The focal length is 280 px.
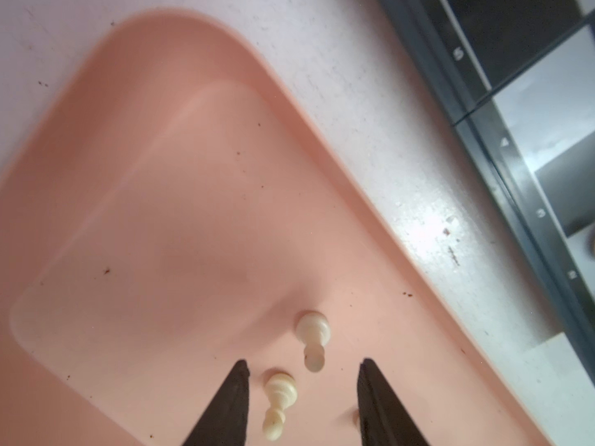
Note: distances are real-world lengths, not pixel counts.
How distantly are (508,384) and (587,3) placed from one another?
0.487 feet

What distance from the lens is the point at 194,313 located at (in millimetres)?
130

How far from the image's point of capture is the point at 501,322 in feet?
0.418

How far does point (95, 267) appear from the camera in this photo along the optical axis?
0.125 metres

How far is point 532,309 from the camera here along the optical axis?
0.410ft

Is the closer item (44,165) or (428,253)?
(44,165)

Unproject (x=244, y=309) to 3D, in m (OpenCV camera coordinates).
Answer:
(-0.024, 0.037, 0.128)

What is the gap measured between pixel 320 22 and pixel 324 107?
0.026m

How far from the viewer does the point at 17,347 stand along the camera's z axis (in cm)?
14.0

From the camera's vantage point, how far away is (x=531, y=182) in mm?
89

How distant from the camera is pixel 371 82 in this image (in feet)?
0.330

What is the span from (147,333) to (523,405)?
0.194 m

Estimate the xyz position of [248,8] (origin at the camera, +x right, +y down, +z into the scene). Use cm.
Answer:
(-1.7, -6.9, 9.5)

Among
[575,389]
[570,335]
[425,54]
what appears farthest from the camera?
[575,389]

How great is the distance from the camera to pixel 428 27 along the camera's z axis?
7.6 cm

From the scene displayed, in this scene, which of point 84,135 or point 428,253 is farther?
point 428,253

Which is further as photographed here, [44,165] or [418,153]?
[418,153]

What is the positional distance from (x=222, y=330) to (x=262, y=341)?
0.020m

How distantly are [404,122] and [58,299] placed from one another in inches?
6.71

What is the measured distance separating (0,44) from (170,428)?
0.590ft

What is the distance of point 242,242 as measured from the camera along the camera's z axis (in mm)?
118

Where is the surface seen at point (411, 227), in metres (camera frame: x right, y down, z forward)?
(0.048, 0.002, 0.115)

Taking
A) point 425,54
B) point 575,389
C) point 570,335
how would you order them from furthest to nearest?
point 575,389, point 570,335, point 425,54
